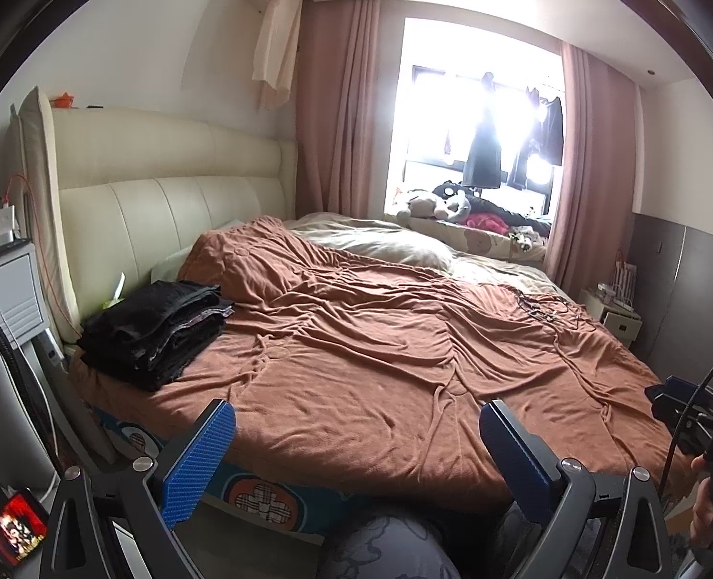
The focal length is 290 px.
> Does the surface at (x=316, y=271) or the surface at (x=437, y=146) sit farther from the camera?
The surface at (x=437, y=146)
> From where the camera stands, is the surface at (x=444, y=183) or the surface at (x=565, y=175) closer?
The surface at (x=565, y=175)
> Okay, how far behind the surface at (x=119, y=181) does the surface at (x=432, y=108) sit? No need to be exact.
152 centimeters
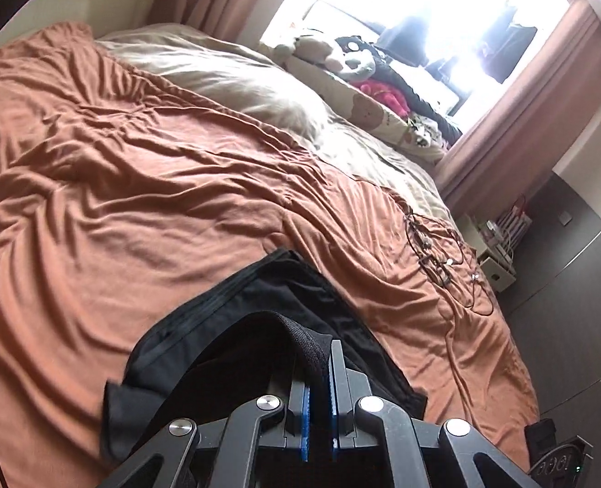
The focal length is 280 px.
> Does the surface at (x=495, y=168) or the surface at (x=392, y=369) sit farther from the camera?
The surface at (x=495, y=168)
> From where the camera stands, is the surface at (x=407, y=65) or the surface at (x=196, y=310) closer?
The surface at (x=196, y=310)
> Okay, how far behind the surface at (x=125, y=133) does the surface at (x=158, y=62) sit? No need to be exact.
16 centimeters
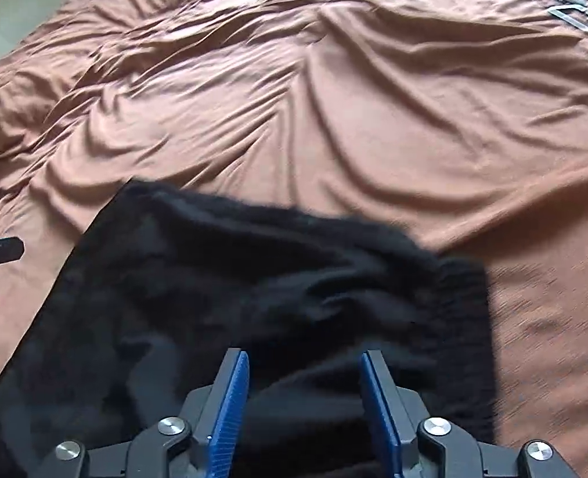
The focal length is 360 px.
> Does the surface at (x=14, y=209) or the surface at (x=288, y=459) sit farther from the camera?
The surface at (x=14, y=209)
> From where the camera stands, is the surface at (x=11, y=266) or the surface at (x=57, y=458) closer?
The surface at (x=57, y=458)
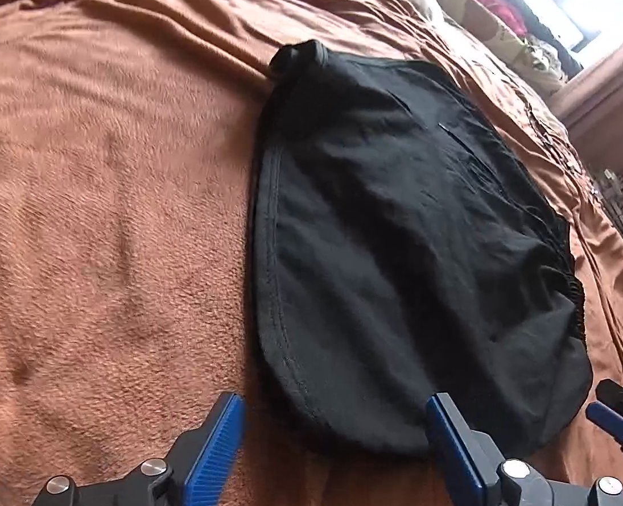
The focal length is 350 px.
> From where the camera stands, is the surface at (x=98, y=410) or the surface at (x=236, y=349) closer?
The surface at (x=98, y=410)
